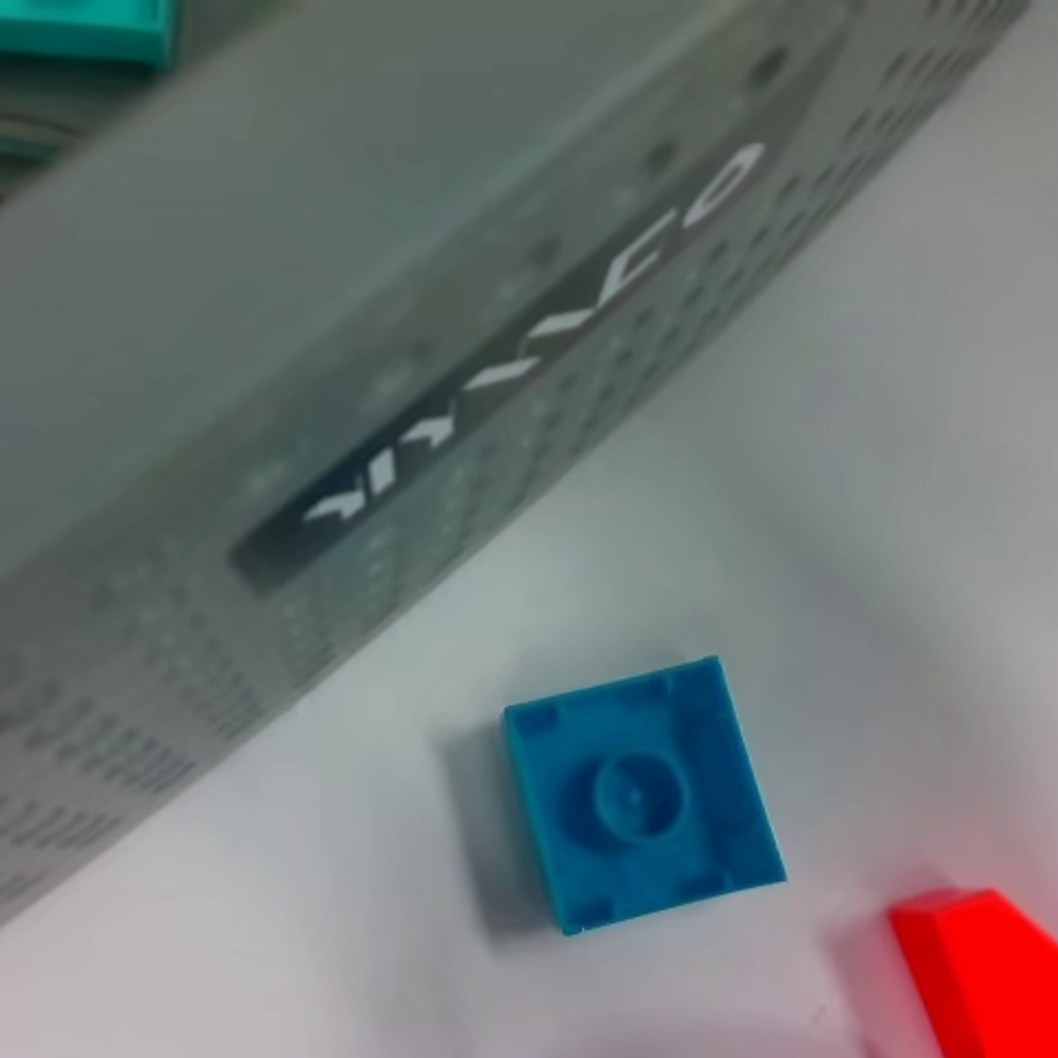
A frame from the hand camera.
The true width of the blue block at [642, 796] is 3 cm.
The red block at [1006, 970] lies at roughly 18 cm from the camera.
